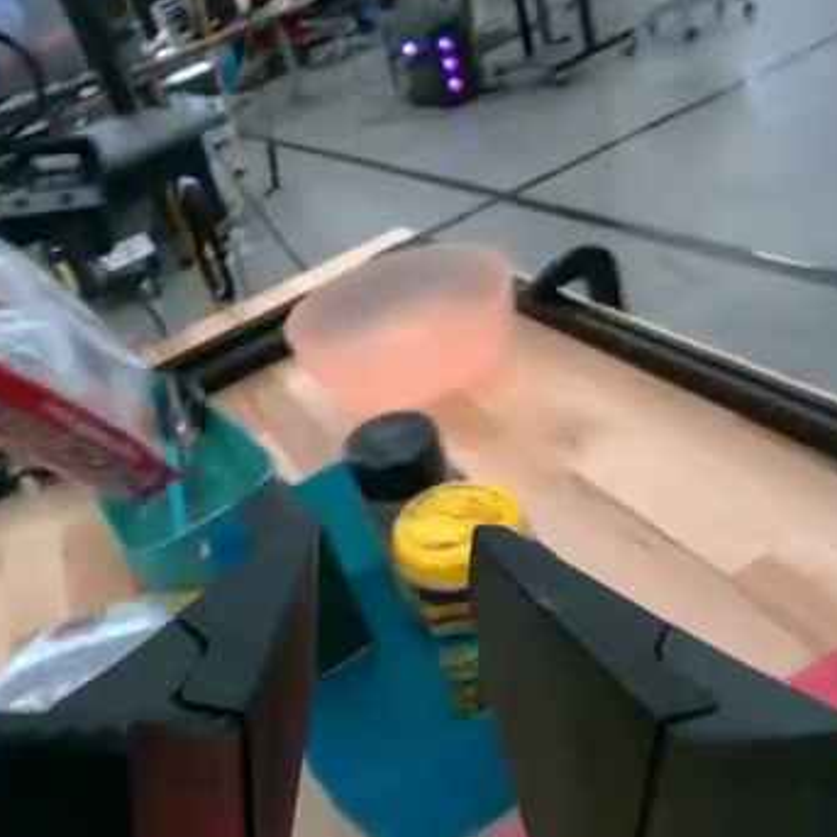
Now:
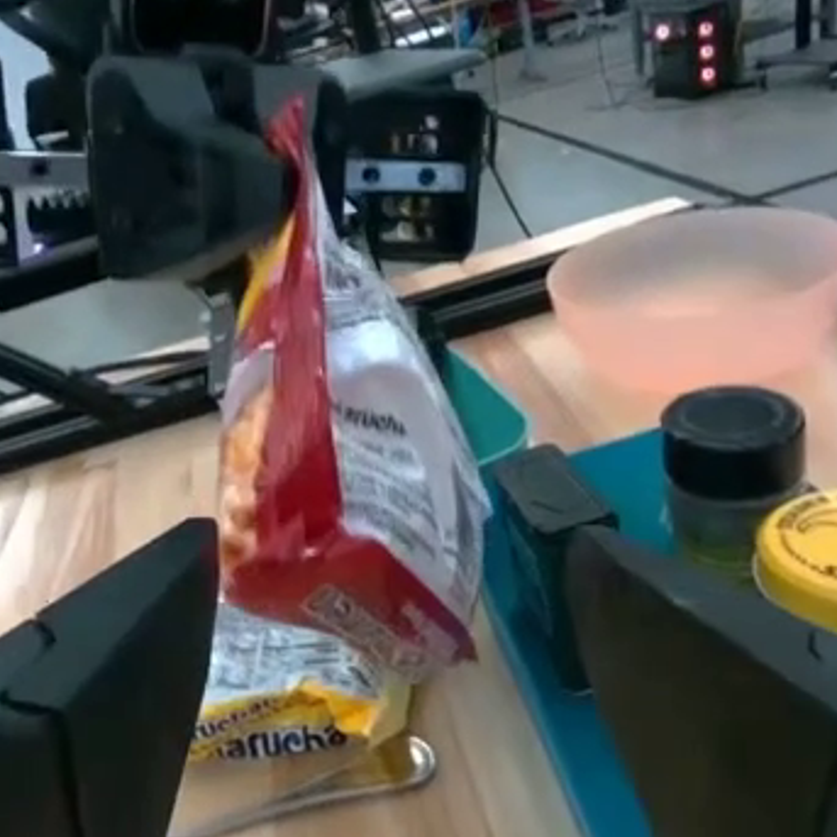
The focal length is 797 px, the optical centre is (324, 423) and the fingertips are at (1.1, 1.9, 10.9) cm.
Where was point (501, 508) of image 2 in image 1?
[246, 539]
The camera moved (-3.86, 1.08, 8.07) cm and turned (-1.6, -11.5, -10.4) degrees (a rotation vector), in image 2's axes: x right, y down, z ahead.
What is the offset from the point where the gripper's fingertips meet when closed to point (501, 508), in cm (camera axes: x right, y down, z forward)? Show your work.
Match in image 1: (246, 539)
Lens distortion: small
With the camera's turn undone = (246, 539) rotated by (1.6, 11.5, 10.4) degrees = (388, 515)
Parallax in x = 388 - 501 = -113 px
Pixels from centre = 388 - 324 = 64 px
Depth = (focal length * move right - pixels from centre * move ahead) / parallax = (797 * (-3.86) - 64 * 8.07) / (-113) = (-3076.42 - 516.48) / (-113) = -3592.9 / (-113) = 31.8 cm
Right of the camera = (x - centre x) * depth / focal length = (501 - 324) * 31.8 / 797 = 7.1 cm
Down from the camera = (y - centre y) * depth / focal length = (508 - 423) * 31.8 / 797 = 3.4 cm
From the fingertips = (right, down, depth) - fingertips = (7.1, 3.4, 31.8) - (1.1, 1.9, 10.9) = (6.0, 1.5, 20.9) cm
Between the fingers? no
